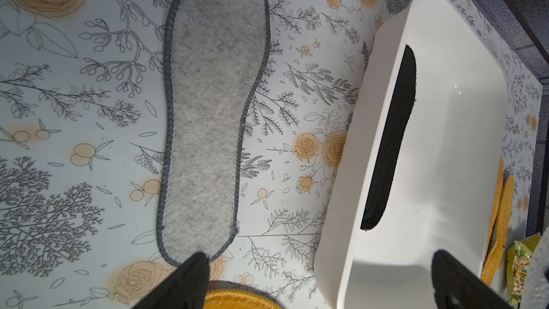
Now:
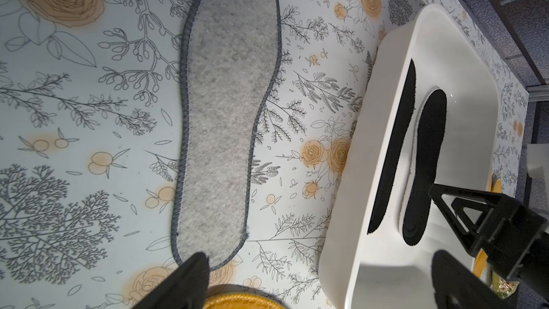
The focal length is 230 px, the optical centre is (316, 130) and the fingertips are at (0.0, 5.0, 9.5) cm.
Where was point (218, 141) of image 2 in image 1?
[205, 133]
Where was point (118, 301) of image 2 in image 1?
[102, 295]
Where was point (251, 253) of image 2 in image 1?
[242, 248]
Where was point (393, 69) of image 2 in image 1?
[388, 56]
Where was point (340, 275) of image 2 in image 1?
[333, 273]
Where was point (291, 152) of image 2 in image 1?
[283, 145]
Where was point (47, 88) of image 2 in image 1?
[27, 79]
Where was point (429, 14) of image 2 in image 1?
out of view
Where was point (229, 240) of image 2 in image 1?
[218, 235]
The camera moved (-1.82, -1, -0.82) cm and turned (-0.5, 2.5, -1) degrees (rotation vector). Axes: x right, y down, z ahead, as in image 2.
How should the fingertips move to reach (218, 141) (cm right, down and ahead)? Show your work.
Match in image 1: (205, 133)
Lens distortion: small
Without the rotation = (205, 133) rotated by (0.5, -2.5, 1) degrees = (192, 129)
Shift in x = 192 − 218 = -26 px
Pixels from centre = 192 − 316 = -124 px
Depth = (focal length × move right − pixels from centre × move ahead) ÷ shift = (230 × (-1.82) − (-124) × (-0.82)) ÷ (-26) = (-418.6 − 101.68) ÷ (-26) = -520.28 ÷ (-26) = 20.0 cm
Right of the camera = (x − centre x) × depth ÷ focal length = (218 − 316) × 20.0 ÷ 230 = -8.5 cm
Down from the camera = (y − centre y) × depth ÷ focal length = (141 − 130) × 20.0 ÷ 230 = 1.0 cm
Offset = (right, down, depth) − fingertips = (-8.5, 1.0, 20.0) − (0.0, 5.0, 9.5) = (-8.5, -4.0, 10.5) cm
Between the fingers? no
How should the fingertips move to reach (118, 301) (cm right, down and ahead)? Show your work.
Match in image 1: (102, 295)
Lens distortion: small
Without the rotation = (102, 295) rotated by (0.5, -2.5, 1) degrees = (81, 295)
Shift in x = 81 − 118 = -37 px
Pixels from centre = 81 − 316 = -235 px
Depth = (focal length × move right − pixels from centre × move ahead) ÷ shift = (230 × (-1.82) − (-235) × (-0.82)) ÷ (-37) = (-418.6 − 192.7) ÷ (-37) = -611.3 ÷ (-37) = 16.5 cm
Right of the camera ≈ -14.3 cm
Down from the camera ≈ 11.5 cm
Offset = (right, down, depth) − fingertips = (-14.3, 11.5, 16.5) − (0.0, 5.0, 9.5) = (-14.3, 6.5, 7.0) cm
Between the fingers? no
